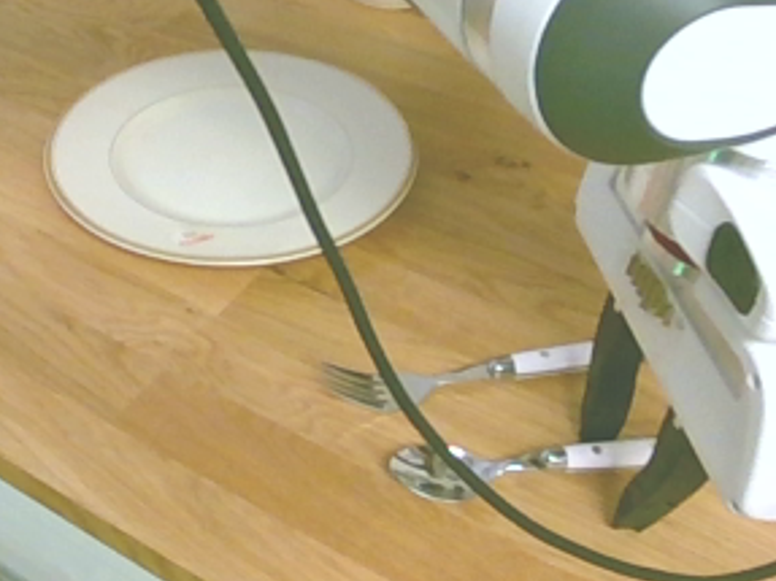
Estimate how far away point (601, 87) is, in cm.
30.9
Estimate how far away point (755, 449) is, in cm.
37.7
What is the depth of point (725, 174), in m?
0.382
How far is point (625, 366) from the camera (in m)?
0.522
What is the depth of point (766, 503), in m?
0.385
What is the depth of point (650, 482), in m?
0.476
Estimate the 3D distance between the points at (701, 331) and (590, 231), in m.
0.111
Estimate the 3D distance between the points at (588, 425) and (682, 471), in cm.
9.2
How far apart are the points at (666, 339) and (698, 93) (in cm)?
17.0
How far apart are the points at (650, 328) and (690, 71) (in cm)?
18.8
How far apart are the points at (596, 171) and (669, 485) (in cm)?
15.1
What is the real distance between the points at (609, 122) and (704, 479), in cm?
22.2
